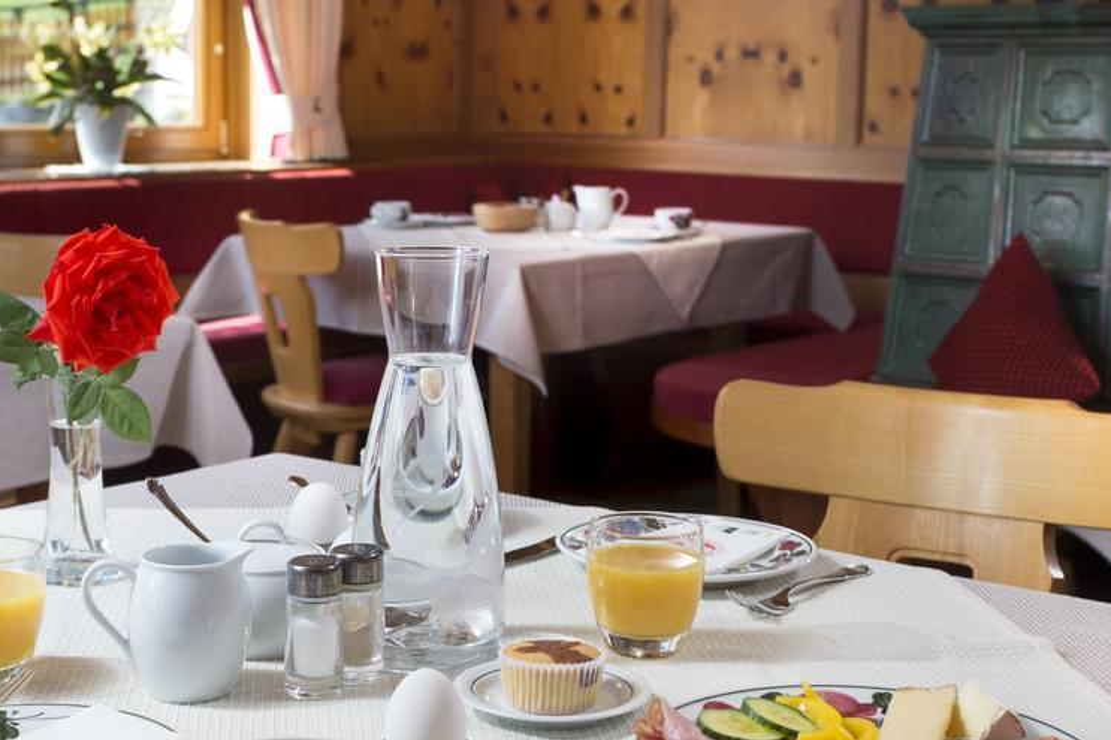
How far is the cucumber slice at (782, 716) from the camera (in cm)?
97.9
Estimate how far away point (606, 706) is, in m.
1.060
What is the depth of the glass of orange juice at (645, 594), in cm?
116.8
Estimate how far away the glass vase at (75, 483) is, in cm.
133.8
